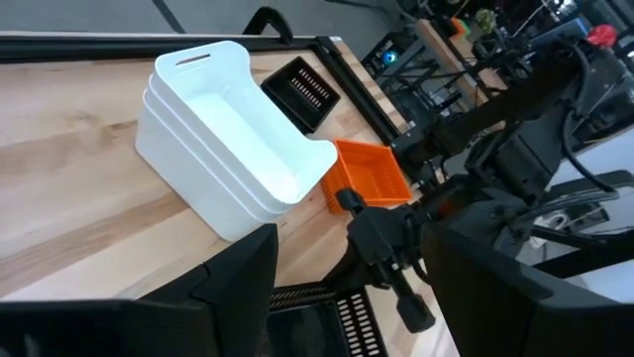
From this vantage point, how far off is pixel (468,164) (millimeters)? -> About 329 mm.
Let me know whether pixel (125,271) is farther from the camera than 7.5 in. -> Yes
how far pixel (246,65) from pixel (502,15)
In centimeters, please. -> That's roughly 402.3 cm.
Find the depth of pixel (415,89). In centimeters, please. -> About 310.6 cm from the camera.
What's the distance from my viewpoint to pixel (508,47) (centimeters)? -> Looks like 194.8 cm.
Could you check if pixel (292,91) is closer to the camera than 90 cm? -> Yes
